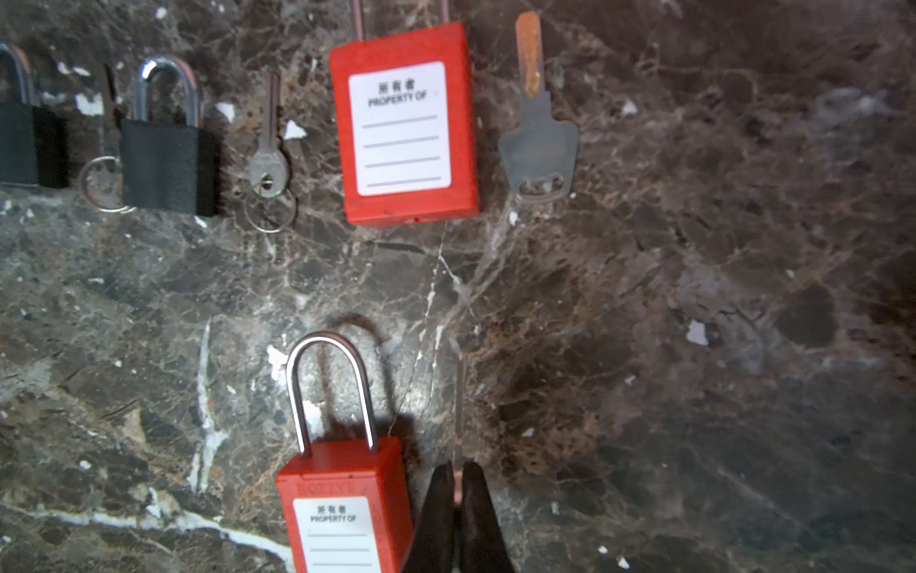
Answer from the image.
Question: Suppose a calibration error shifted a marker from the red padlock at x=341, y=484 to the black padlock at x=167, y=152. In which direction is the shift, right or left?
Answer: left

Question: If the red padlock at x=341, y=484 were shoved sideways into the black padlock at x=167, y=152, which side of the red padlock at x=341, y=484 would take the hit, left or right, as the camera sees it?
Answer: left

